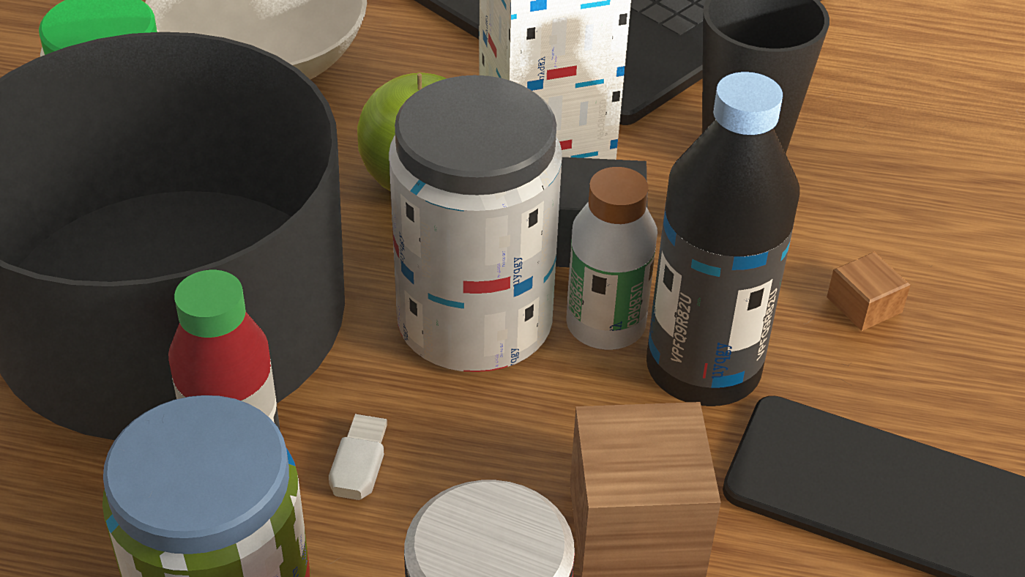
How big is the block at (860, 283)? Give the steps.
Actual size ≈ 4.1 cm
Edge pixels: (842, 265), (894, 316)
Size in the image = √((894 - 842)² + (316 - 265)²) = 73 px
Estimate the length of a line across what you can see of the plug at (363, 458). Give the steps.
Actual size ≈ 2.3 cm
Edge pixels: (338, 449), (380, 464)
Size in the image = √((380 - 338)² + (464 - 449)²) = 45 px
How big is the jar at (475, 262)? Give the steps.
Actual size ≈ 15.6 cm
Edge pixels: (475, 75), (475, 371)
Size in the image = 371 - 75 = 296 px
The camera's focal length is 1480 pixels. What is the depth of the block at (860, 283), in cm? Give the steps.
Depth = focal length · actual size / size in the image = 1480 · 4.1 / 73 = 83.1 cm
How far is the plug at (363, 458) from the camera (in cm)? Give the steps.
Depth = focal length · actual size / size in the image = 1480 · 2.3 / 45 = 75.6 cm
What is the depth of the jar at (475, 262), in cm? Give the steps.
Depth = focal length · actual size / size in the image = 1480 · 15.6 / 296 = 78.0 cm
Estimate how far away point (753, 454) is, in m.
0.75
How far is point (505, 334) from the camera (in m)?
0.77
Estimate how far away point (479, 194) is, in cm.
70.5
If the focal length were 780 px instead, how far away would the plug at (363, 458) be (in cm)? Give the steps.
Depth = focal length · actual size / size in the image = 780 · 2.3 / 45 = 39.9 cm
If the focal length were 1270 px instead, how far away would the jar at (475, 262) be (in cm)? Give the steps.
Depth = focal length · actual size / size in the image = 1270 · 15.6 / 296 = 66.9 cm
